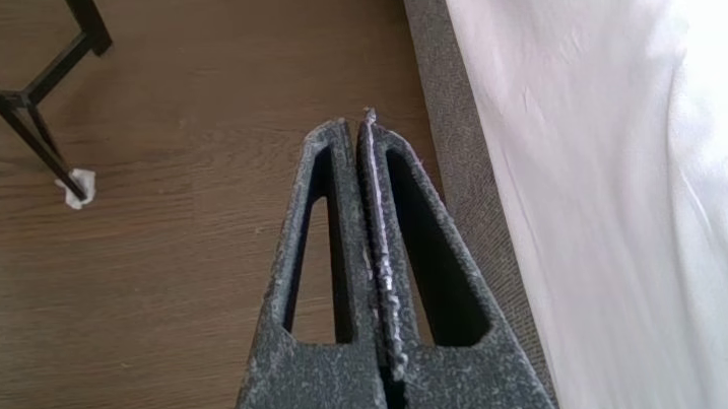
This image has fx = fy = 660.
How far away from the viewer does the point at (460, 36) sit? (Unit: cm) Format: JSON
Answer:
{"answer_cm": 56.4}
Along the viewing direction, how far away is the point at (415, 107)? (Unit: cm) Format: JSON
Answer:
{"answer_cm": 93.4}
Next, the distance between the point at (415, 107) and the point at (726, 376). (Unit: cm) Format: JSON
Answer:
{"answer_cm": 65.6}
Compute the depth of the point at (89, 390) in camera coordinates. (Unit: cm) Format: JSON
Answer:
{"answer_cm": 79.3}
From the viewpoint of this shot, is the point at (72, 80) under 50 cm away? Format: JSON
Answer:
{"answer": false}
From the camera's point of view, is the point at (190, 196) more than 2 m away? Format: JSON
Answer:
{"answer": false}
